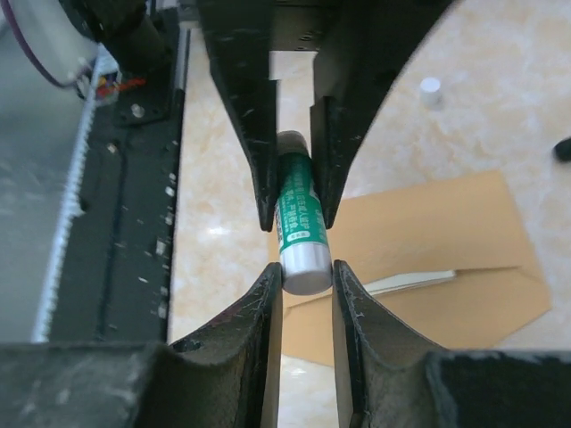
Need to know if the green cylindrical glue stick at [301, 198] is further from the camera than the flat brown kraft-paper envelope at [467, 224]. (yes/no) No.
Is pixel [147, 39] in front of pixel [459, 327], as seen from the camera? (yes/no) No.
closer to camera: pixel [76, 323] or pixel [503, 314]? Pixel [503, 314].
how far between the flat brown kraft-paper envelope at [467, 224] and pixel [503, 314] 79 mm.
